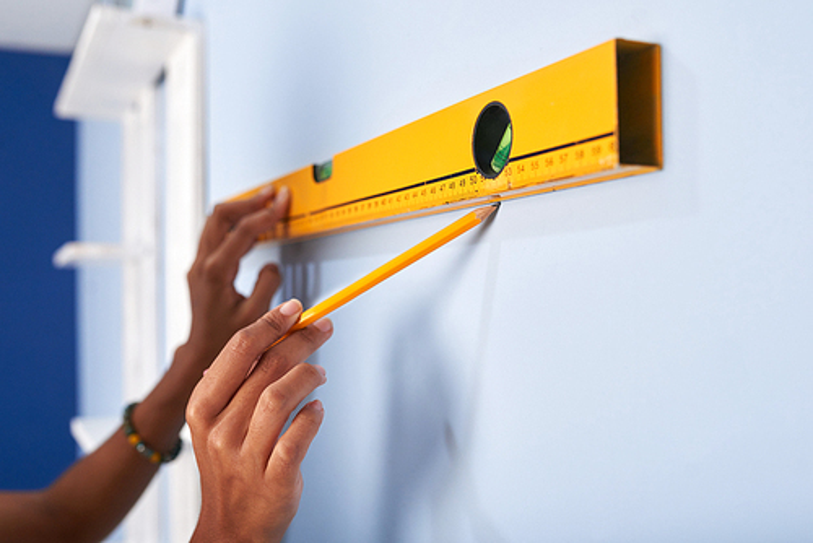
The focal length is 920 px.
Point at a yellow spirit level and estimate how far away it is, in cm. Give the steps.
Position in the image: (493, 147)
Edge pixels: (239, 195), (659, 91)
Apparent span = sqrt((659 - 239)^2 + (195 - 91)^2) = 433 px
Actual span ≈ 28.7 cm
Depth = focal length * actual span / apparent span = 920 * 28.7 / 433 = 61.0 cm
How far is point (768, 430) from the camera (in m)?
0.516
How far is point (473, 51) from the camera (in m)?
0.685
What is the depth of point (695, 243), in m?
0.543
